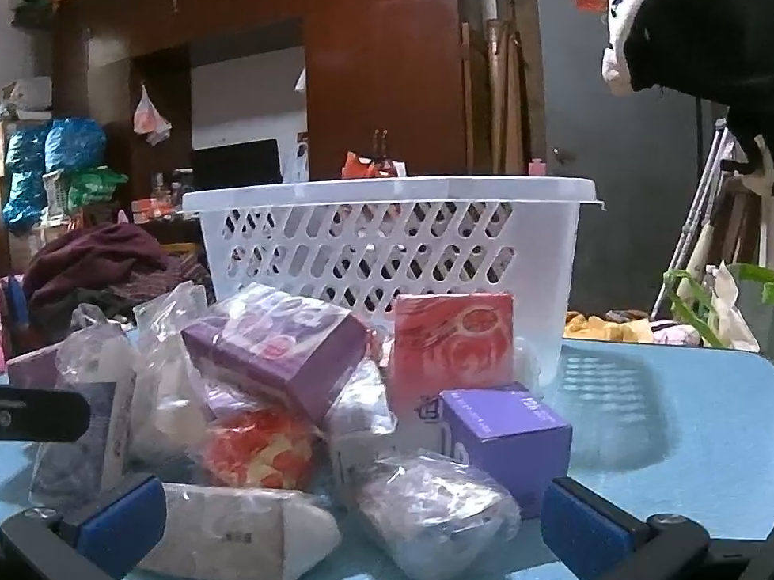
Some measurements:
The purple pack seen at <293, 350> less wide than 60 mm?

Yes.

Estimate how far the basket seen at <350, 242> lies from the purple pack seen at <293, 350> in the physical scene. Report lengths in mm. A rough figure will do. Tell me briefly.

158 mm or so.

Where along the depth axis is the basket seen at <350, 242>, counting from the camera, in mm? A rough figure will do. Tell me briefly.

Roughly 360 mm from the viewpoint.

